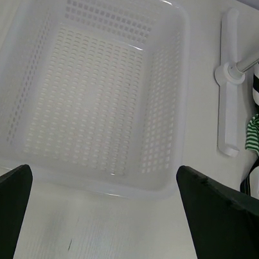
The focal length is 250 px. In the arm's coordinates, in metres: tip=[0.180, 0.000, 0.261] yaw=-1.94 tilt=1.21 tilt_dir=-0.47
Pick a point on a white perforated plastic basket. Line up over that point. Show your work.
White perforated plastic basket: at (173, 112)
Going straight down, the gripper lands at: (66, 205)
Offset right in the image ≈ 0.141 m
Offset up in the image ≈ 0.131 m
Image right, in the arm's axes = (cos(yaw), sin(yaw)) = (cos(-1.94), sin(-1.94)) = (-0.361, -0.933)
Image up, in the arm's axes = (-sin(yaw), cos(yaw)) = (0.933, -0.361)
Move = offset right × image right + offset up × image up = 0.141 × (-0.361, -0.933) + 0.131 × (0.933, -0.361) = (0.071, -0.179) m
New position = tip + move = (0.180, 0.000) + (0.071, -0.179) = (0.251, -0.179) m
Distance to move = √(0.071² + (-0.179)²) = 0.193 m
Already lined up (within 0.02 m)? 0.193 ≥ 0.02, so no
